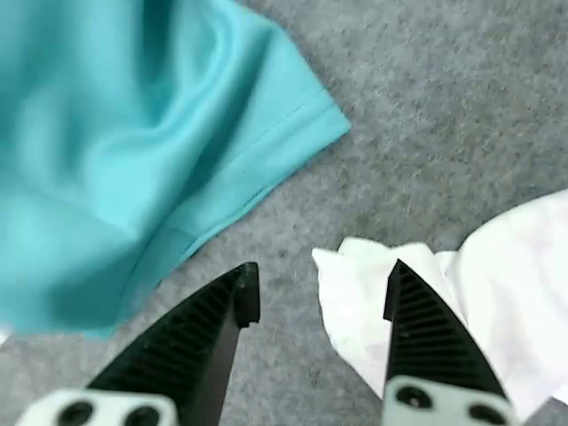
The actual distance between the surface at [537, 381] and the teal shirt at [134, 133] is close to twenty-one centimetres.
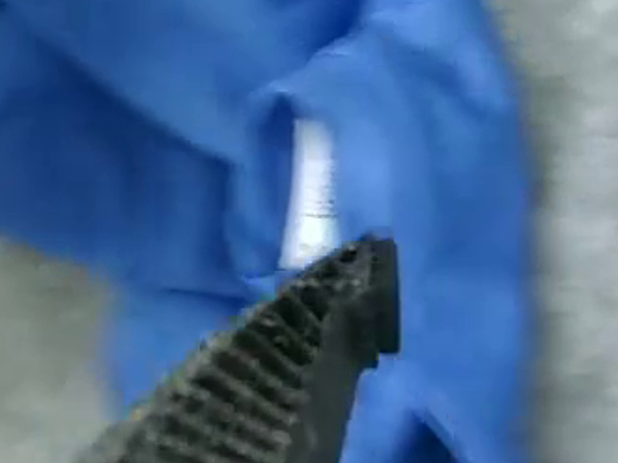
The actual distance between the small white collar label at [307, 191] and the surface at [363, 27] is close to five centimetres.
